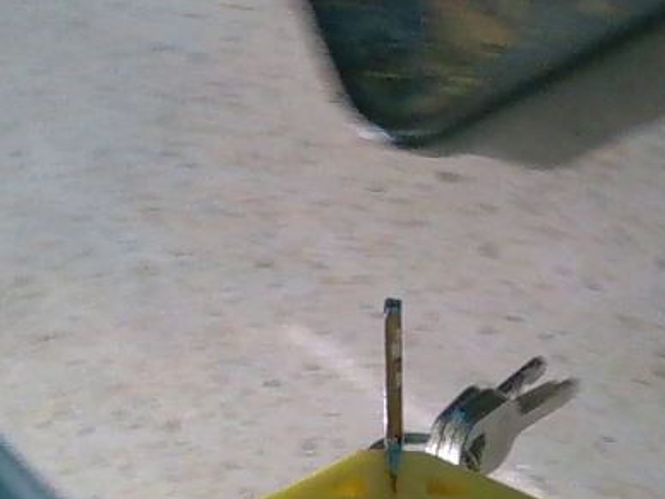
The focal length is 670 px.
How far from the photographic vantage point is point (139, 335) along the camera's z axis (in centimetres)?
25.9

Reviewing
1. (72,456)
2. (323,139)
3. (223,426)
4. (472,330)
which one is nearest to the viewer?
(472,330)

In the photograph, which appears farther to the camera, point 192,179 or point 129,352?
point 129,352

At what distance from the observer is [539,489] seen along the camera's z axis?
7.05 inches

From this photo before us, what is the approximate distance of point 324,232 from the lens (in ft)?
0.699

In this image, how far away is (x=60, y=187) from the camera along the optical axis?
0.920 feet

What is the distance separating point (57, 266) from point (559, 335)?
204 mm

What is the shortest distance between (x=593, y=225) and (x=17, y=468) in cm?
26.4

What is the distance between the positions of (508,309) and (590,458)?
0.145 feet

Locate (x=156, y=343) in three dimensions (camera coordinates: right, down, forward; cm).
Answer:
(-6.4, 3.5, 25.4)

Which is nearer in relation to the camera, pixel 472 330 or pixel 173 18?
pixel 472 330

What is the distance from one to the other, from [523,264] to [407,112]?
3.58 inches

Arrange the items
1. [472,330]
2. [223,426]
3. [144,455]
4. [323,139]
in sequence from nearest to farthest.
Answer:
[472,330], [323,139], [223,426], [144,455]

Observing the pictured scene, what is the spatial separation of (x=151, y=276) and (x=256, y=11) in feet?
0.338

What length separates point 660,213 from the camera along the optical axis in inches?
6.31

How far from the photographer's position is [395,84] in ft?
0.339

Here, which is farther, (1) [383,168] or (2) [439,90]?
(1) [383,168]

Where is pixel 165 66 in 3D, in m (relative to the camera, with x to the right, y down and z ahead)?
(-0.060, -0.067, 0.248)

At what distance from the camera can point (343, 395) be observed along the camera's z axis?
212 mm

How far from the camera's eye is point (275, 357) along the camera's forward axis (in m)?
0.225

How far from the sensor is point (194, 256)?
0.243m

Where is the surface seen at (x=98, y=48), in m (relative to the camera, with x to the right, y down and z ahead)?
(-0.090, -0.078, 0.266)

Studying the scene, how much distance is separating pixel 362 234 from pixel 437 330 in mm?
37
